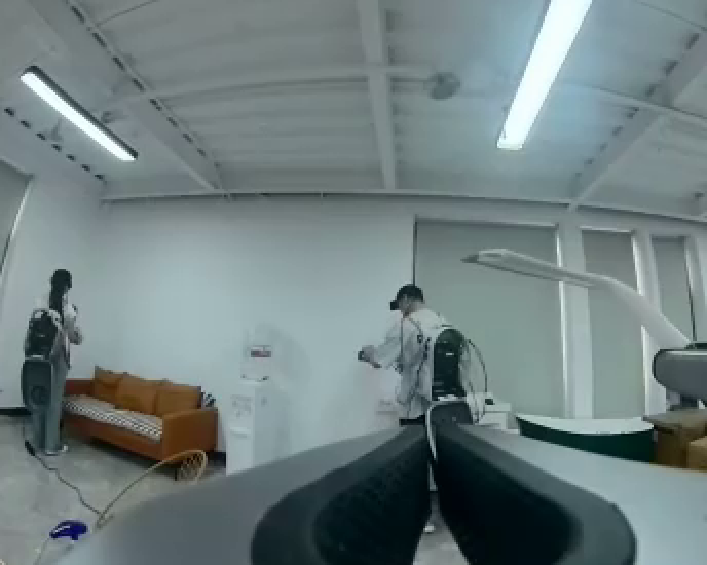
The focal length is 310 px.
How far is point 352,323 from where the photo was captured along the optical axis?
2824 millimetres

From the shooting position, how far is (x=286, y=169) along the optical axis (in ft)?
10.008

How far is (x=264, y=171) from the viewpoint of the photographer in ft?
10.156

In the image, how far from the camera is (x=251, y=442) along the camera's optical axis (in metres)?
2.338

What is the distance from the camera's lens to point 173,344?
3.071m

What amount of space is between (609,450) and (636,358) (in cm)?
127.0

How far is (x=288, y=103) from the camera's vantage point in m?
2.104

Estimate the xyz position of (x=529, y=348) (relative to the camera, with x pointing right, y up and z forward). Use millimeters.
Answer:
(1626, -648, 2581)

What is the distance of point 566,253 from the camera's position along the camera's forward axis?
8.459 feet

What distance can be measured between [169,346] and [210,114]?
7.336ft

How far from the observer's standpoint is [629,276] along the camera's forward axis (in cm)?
244.8

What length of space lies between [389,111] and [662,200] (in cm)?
308.4

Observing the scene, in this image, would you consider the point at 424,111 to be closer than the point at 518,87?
No

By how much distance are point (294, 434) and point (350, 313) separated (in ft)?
3.934

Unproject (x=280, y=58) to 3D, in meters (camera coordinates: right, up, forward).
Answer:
(-0.509, 1.370, 1.690)

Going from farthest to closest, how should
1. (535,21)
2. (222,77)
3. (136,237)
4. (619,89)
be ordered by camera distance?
(136,237) → (222,77) → (619,89) → (535,21)

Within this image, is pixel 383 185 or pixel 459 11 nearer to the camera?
pixel 459 11

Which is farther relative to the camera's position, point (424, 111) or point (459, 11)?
point (424, 111)

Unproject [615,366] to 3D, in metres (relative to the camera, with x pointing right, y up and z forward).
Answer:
(2.504, -0.883, 2.306)

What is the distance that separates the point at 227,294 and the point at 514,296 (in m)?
2.811

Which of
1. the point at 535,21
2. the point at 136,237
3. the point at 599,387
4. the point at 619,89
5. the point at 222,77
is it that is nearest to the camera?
the point at 535,21

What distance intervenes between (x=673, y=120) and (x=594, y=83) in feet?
2.684

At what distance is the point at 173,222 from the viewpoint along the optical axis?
11.080ft
